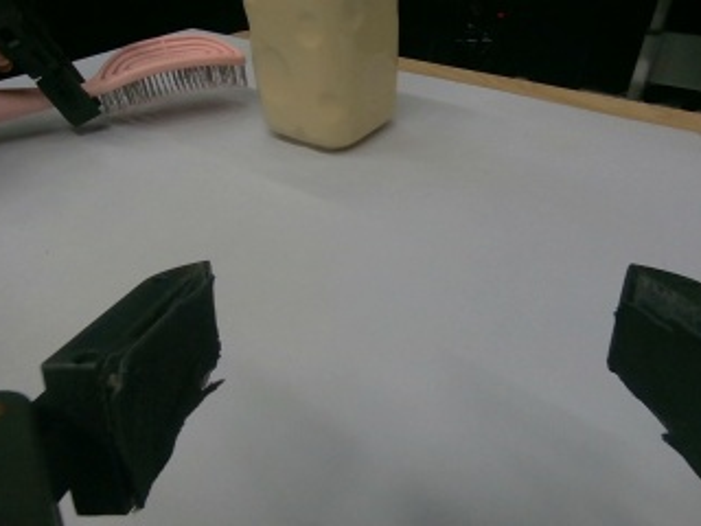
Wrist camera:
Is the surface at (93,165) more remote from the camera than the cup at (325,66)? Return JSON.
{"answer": true}
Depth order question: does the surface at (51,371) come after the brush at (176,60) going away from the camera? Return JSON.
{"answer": false}
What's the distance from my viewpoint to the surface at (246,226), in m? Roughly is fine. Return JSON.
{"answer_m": 0.27}
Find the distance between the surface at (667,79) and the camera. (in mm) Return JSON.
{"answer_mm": 1428}
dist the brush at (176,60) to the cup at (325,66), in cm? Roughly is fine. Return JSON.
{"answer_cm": 15}
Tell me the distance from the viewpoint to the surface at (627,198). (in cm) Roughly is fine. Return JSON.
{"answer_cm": 28}
